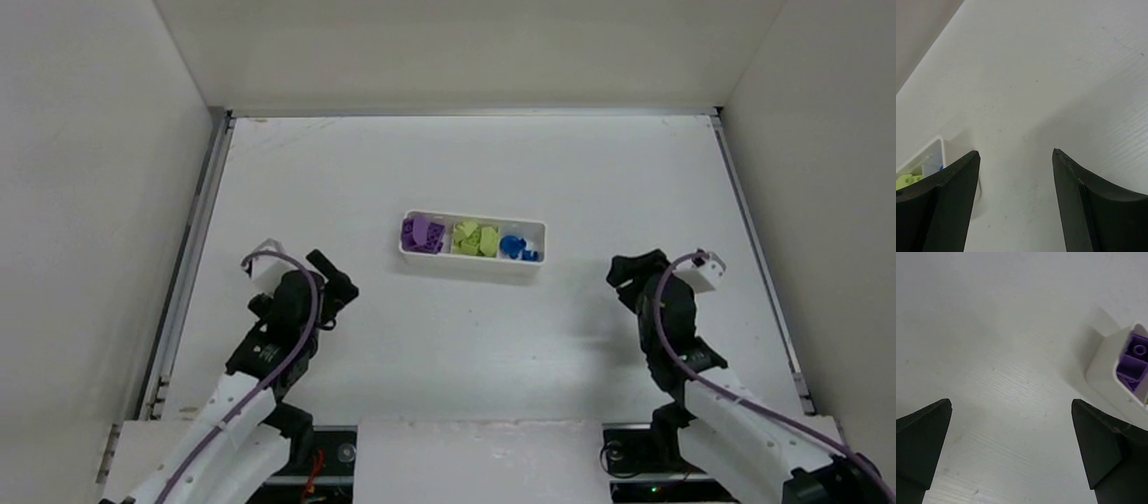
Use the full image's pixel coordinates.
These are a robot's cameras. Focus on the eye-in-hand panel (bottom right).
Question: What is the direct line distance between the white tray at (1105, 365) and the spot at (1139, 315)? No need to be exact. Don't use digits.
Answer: Eighteen centimetres.

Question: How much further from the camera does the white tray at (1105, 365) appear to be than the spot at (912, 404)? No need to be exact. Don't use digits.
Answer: Six centimetres.

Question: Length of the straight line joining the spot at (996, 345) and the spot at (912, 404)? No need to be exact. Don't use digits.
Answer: Eleven centimetres.

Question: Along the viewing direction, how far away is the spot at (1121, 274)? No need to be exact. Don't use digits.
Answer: Thirty-six centimetres.

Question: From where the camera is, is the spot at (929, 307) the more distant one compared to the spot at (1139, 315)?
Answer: No.

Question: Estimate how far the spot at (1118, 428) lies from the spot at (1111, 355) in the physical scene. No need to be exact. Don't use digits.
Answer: Twenty centimetres.

